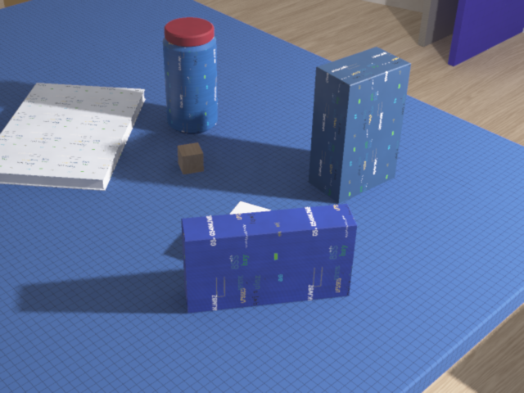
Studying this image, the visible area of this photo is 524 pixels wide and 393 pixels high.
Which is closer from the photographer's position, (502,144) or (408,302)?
(408,302)

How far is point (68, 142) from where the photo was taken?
1.01 meters

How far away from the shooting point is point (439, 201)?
945 mm

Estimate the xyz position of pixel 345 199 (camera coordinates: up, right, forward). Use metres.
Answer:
(-0.004, 0.102, 0.942)

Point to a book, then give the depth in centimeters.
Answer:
(68, 136), 102.2 centimeters

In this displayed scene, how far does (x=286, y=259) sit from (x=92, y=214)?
0.901 feet

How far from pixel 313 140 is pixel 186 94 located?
0.645ft

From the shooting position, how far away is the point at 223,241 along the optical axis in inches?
28.84

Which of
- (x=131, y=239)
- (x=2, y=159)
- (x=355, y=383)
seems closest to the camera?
(x=355, y=383)

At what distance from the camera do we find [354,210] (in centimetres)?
92.8

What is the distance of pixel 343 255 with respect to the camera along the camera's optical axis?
769mm

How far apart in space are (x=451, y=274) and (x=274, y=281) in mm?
202

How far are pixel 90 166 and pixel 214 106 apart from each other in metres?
0.19

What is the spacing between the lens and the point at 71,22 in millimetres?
1369

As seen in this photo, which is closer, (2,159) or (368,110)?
(368,110)

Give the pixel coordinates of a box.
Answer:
(268, 257)

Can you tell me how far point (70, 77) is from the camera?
119.6 cm

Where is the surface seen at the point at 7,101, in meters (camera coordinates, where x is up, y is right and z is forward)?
(0.138, -0.372, 1.129)

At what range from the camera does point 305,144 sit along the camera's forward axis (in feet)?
3.44
